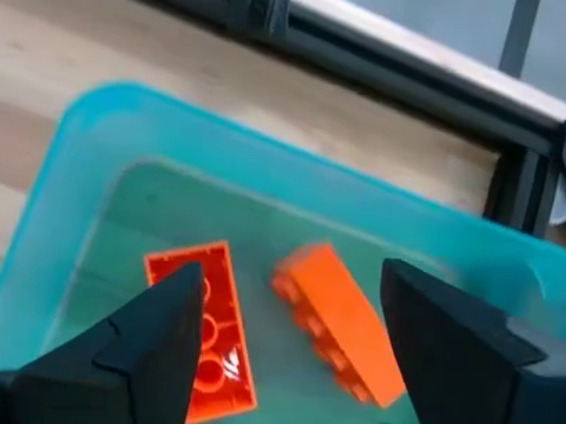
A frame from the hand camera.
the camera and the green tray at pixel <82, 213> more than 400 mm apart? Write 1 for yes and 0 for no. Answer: 0
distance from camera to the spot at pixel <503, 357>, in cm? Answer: 6.4 cm
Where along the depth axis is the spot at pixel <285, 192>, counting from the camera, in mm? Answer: 199 mm
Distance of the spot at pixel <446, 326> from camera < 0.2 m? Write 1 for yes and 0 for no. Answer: 1
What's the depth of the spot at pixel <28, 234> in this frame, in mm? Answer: 125 mm
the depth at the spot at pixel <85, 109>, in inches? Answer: 5.2 in
